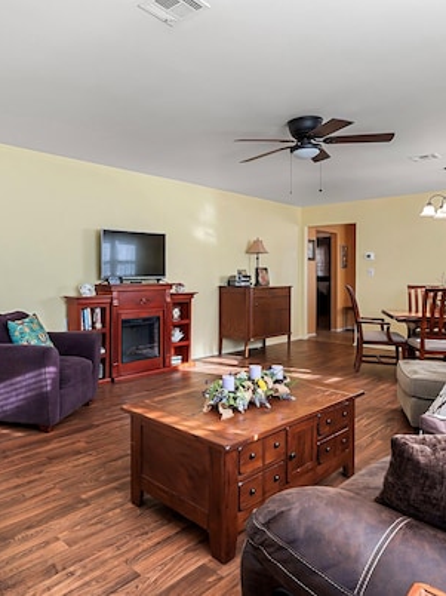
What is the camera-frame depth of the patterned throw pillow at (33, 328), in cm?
355.3
